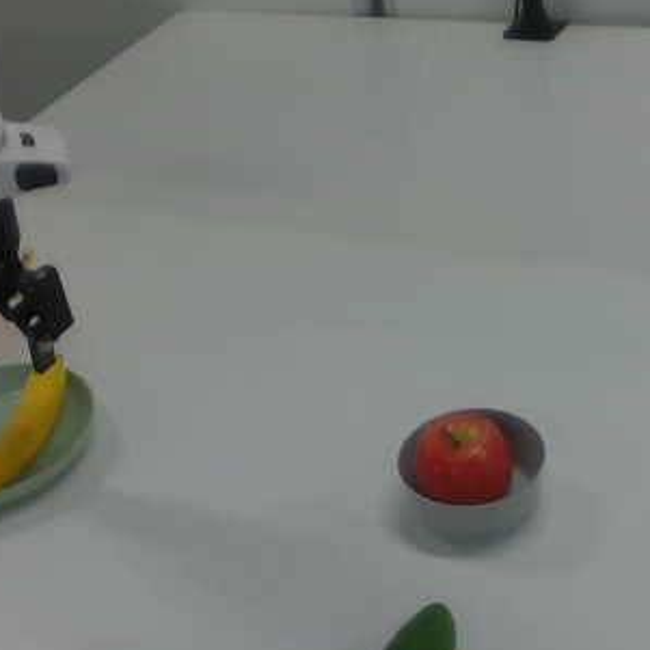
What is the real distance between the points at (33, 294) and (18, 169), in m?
0.105
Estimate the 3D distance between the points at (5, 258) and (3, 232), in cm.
2.3
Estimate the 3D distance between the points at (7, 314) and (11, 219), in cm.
8.0
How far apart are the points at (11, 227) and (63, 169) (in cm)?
7.1
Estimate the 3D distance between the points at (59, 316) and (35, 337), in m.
0.026
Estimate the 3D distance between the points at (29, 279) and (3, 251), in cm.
3.0
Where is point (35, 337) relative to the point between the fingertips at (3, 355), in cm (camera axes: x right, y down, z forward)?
4.2, -1.7, -5.7
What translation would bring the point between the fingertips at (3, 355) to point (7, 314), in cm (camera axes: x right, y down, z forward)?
2.1, -3.6, -6.6
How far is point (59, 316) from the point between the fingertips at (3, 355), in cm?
8.9
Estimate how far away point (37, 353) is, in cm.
109.8
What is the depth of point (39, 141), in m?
1.029
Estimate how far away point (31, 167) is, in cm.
100.9
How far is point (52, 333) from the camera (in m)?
1.069
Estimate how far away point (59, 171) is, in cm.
102.0
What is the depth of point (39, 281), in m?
1.048
